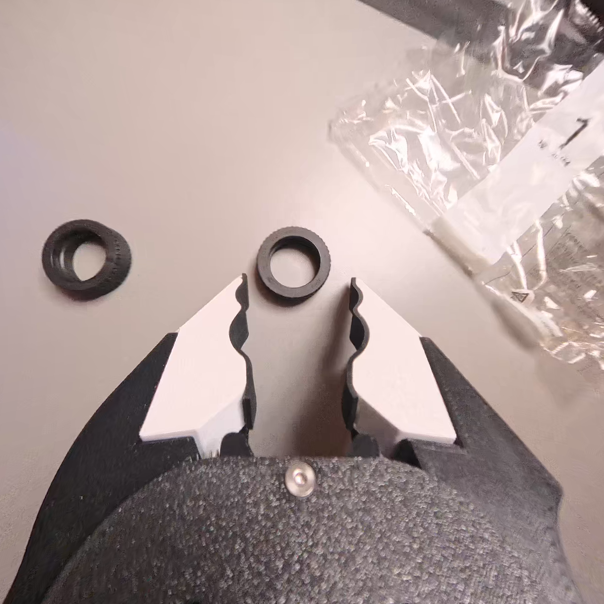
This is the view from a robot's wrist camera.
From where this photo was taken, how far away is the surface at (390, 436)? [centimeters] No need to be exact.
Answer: From the viewpoint of this photo, the surface at (390, 436) is 6 centimeters away.
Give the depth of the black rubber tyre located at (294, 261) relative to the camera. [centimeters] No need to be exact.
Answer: The camera is separated from the black rubber tyre located at (294, 261) by 16 centimeters.
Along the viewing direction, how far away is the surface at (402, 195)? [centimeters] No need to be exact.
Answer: The surface at (402, 195) has a depth from the camera of 16 centimeters.
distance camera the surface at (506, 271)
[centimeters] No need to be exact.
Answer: The distance between the lens and the surface at (506, 271) is 15 centimeters.
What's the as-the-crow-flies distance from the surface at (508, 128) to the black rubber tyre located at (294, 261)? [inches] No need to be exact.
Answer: The straight-line distance between the surface at (508, 128) and the black rubber tyre located at (294, 261) is 6 inches.
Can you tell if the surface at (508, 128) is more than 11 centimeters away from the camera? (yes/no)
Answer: yes
